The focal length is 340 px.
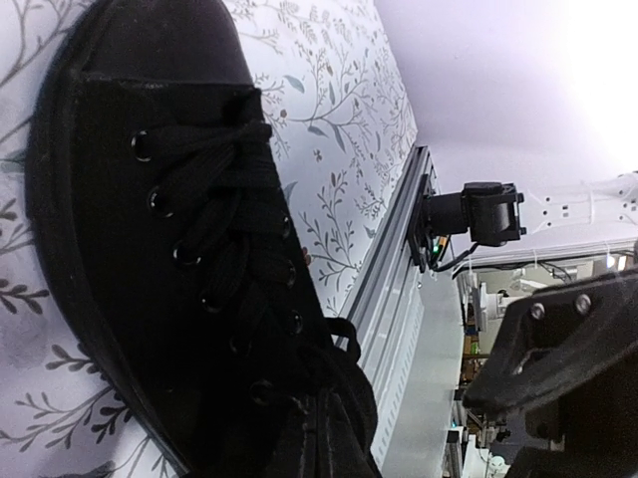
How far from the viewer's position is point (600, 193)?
33.7 centimetres

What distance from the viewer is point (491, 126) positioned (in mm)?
589

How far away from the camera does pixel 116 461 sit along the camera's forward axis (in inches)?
3.42

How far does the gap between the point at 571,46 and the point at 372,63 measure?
1.344ft

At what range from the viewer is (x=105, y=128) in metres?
0.072

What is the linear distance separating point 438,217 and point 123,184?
0.451 meters

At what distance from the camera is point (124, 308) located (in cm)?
7.8

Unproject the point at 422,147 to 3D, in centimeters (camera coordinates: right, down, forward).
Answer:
(21.2, -17.3, 64.4)

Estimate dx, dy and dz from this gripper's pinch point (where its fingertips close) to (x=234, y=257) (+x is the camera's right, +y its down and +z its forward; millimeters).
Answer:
(-23, -45, 1)

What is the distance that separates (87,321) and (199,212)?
4.4cm

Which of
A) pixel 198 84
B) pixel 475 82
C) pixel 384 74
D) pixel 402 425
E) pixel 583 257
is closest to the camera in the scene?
pixel 198 84

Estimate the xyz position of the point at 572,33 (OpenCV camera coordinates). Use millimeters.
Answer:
(460, -361, 414)

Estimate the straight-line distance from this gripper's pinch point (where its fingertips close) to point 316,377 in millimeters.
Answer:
9

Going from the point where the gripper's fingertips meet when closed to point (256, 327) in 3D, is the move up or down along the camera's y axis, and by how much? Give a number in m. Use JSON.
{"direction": "up", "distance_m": 0.025}

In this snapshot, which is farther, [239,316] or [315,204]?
[315,204]

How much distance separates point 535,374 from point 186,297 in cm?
10.0

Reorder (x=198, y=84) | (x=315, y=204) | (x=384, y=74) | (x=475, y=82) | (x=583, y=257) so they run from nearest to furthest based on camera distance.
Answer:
1. (x=198, y=84)
2. (x=315, y=204)
3. (x=384, y=74)
4. (x=475, y=82)
5. (x=583, y=257)

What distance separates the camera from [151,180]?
82 mm

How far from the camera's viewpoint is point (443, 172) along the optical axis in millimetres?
687

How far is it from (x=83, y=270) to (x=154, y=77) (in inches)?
2.17

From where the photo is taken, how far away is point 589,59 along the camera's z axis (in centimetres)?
42.9

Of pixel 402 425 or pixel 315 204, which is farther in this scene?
pixel 402 425

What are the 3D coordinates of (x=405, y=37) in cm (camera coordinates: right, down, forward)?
(16.1, -35.7, 53.1)

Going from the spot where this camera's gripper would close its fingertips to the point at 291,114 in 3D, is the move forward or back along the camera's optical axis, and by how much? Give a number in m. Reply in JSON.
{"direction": "forward", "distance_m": 0.124}

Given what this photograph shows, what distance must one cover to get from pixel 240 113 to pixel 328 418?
0.094 m

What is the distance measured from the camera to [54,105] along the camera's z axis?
65 mm
